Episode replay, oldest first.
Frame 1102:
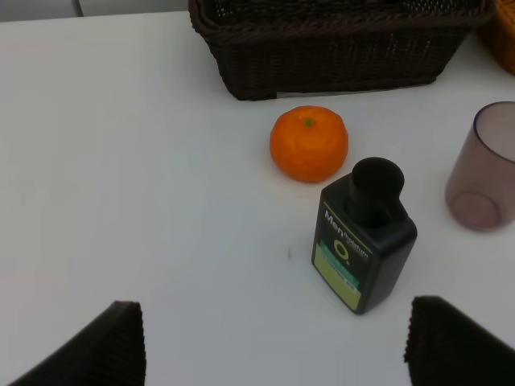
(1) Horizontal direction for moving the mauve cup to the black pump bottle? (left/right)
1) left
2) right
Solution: 1)
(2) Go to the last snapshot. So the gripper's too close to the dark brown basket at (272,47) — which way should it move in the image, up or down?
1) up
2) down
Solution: 2)
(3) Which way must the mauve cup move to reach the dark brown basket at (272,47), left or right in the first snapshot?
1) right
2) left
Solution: 2)
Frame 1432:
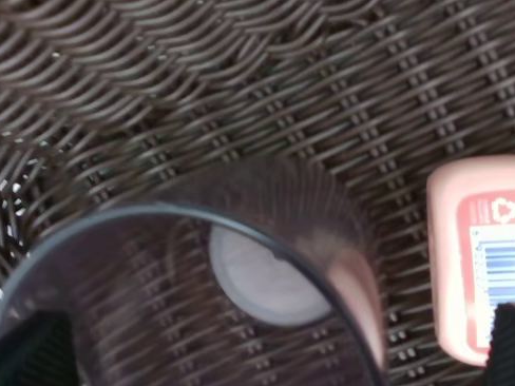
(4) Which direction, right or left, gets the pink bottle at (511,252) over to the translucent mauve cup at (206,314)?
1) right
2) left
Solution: 2)
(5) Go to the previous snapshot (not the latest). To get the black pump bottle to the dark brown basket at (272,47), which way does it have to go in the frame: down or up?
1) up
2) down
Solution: 1)
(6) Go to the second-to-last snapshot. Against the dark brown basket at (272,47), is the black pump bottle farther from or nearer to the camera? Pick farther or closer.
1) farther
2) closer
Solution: 2)
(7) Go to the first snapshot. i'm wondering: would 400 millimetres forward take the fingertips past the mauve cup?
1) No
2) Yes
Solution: 2)
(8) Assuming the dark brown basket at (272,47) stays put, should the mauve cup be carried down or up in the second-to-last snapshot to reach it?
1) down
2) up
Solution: 2)
